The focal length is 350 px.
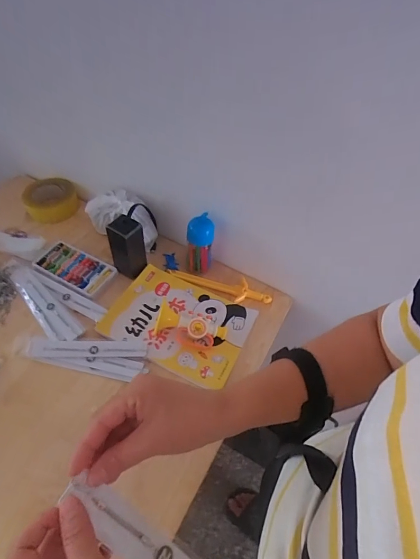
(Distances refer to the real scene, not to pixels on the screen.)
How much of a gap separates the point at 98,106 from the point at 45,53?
0.361 ft

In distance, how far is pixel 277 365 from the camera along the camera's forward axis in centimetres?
34.9

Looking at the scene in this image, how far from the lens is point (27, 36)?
0.560 m

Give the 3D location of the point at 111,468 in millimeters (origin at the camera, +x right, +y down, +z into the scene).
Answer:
(-76, 145, 268)

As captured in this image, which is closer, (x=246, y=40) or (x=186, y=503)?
(x=246, y=40)

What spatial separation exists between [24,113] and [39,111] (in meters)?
0.052

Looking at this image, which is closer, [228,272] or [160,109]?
[160,109]

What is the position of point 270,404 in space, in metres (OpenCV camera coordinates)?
(0.055, 0.115, 0.321)

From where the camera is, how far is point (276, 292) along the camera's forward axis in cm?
72.8

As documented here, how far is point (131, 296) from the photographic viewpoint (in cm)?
69.4

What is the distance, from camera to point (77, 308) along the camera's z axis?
2.227ft

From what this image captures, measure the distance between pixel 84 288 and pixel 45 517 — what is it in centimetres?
48.8

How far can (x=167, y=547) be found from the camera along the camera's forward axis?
0.279 metres

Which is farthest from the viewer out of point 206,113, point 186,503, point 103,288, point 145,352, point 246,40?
point 103,288

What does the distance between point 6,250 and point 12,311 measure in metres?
0.169

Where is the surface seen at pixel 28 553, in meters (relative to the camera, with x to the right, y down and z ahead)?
(-0.118, 0.179, 0.227)

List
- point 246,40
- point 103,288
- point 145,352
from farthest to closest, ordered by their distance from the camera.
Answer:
point 103,288, point 145,352, point 246,40

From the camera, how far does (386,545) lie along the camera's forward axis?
192 millimetres

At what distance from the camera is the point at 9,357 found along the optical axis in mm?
606

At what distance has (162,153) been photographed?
28.02 inches

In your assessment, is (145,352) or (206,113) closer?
(206,113)

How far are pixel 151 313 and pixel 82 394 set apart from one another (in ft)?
0.616

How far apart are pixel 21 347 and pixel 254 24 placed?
0.593m
